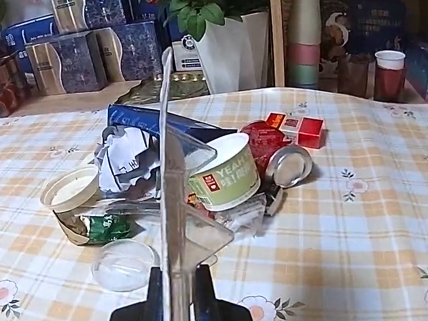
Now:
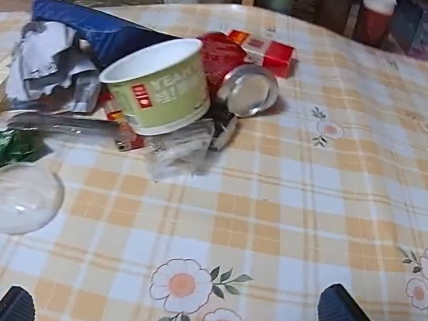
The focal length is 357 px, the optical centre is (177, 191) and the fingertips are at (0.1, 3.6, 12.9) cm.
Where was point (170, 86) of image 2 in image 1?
[230, 173]
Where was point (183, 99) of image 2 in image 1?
[241, 181]
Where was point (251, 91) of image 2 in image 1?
[291, 167]
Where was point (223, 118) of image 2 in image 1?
[272, 191]
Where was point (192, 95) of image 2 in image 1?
[248, 177]
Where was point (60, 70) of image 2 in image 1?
[141, 166]
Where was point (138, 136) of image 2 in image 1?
[210, 212]
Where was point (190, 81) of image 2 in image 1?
[244, 167]
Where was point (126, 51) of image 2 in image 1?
[192, 146]
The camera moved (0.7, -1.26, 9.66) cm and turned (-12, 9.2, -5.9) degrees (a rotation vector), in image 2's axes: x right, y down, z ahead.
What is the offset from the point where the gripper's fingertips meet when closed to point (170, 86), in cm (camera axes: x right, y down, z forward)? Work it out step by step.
In image 1: (230, 173)
Lens distortion: too large to triangulate
Depth by eye ≈ 24.9 cm
Right of the camera ≈ -0.6 cm
Down from the camera ≈ -7.6 cm
Offset = (right, down, depth) − fingertips = (-0.6, -7.6, 24.9) − (0.1, 3.6, 12.9) = (-0.7, -11.2, 12.0) cm
Between the fingers? no
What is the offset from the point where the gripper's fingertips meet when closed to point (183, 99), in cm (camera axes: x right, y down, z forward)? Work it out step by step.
In image 1: (241, 181)
Lens distortion: too large to triangulate
Depth by eye ≈ 25.9 cm
Right of the camera ≈ 0.4 cm
Down from the camera ≈ -6.9 cm
Offset = (right, down, depth) − fingertips = (0.4, -6.9, 25.9) − (0.1, 3.6, 12.9) = (0.3, -10.5, 13.0) cm
Between the fingers? no
